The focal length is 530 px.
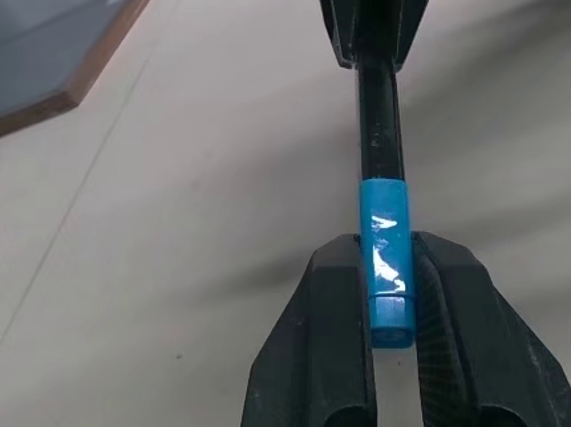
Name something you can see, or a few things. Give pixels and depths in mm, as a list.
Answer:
- bright blue cap [385, 267]: 94 mm

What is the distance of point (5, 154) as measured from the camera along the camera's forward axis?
47.4cm

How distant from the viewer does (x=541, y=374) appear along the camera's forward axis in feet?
0.203

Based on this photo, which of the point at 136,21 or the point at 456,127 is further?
the point at 136,21

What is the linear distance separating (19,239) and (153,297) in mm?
151

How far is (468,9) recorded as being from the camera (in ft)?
0.984

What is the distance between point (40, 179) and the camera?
1.313ft

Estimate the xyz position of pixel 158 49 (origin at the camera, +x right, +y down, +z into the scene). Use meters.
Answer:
(-0.118, -0.154, 0.502)

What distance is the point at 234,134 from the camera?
1.036 feet

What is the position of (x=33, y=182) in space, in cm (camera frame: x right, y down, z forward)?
(-18.5, -2.3, 40.4)

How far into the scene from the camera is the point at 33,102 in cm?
49.4

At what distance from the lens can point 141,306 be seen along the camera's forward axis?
0.241 m

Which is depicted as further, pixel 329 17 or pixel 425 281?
pixel 329 17

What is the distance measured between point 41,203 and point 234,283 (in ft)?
0.683

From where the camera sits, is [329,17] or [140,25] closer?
[329,17]

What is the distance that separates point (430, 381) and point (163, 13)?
0.589 meters

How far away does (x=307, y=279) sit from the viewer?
81 mm

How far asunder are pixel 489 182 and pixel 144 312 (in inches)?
6.16
